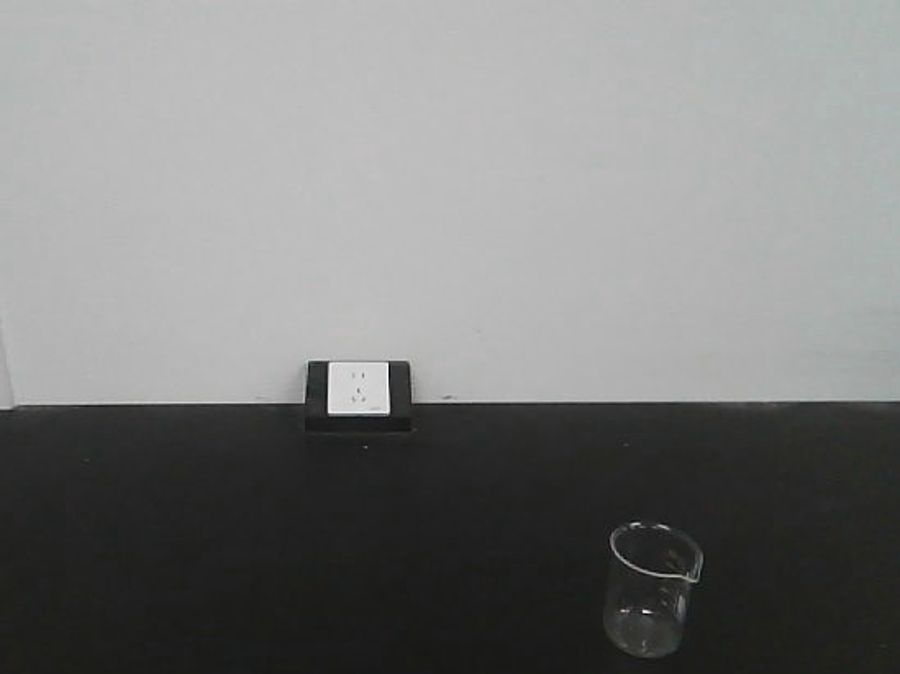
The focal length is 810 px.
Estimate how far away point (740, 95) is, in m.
1.000
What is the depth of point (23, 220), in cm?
105.1
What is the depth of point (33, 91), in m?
0.982
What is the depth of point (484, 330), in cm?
111.4
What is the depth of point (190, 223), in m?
1.043
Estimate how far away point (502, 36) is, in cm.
96.6
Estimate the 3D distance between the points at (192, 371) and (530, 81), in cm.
58.7
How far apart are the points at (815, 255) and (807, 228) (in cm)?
3.9
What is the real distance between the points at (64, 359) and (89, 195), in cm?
23.7
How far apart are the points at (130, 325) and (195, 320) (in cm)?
9.0
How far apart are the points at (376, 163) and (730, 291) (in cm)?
51.7
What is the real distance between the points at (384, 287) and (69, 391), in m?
0.472
